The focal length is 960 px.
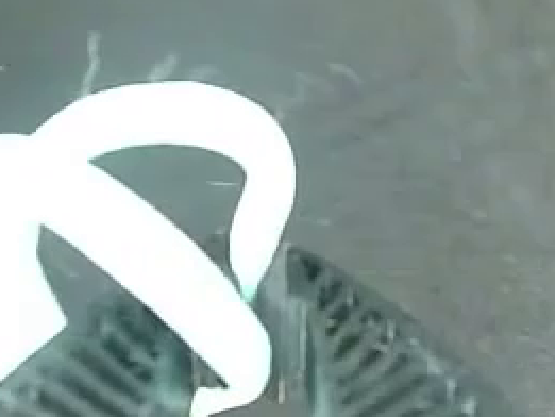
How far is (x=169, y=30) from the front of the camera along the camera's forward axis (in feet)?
0.647

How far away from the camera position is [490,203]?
206 mm

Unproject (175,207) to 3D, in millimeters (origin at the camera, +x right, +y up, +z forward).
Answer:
(-22, 0, 212)

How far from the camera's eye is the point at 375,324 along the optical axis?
11.6cm

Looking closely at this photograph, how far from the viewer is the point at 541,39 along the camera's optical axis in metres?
0.191

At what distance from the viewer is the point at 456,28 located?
0.191 meters

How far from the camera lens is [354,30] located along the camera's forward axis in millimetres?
194

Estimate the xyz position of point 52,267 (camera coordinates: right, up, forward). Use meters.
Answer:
(-0.050, -0.013, 0.217)

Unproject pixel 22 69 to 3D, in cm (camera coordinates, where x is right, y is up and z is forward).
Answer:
(-5.4, 3.0, 20.4)

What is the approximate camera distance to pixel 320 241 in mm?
214

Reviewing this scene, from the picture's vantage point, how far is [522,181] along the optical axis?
20.4 cm

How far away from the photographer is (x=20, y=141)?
21.0 centimetres
